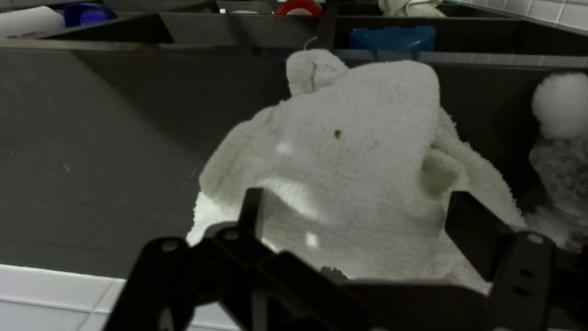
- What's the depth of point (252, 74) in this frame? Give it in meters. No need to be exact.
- Its depth is about 0.21 meters.
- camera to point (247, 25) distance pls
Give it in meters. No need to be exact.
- Depth: 0.50 meters.
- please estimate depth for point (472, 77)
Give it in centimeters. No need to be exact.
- The camera is 20 centimeters from point (472, 77).
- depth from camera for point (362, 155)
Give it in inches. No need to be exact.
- Depth: 6 inches.
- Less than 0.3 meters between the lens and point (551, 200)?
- yes
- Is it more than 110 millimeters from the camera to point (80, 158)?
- yes
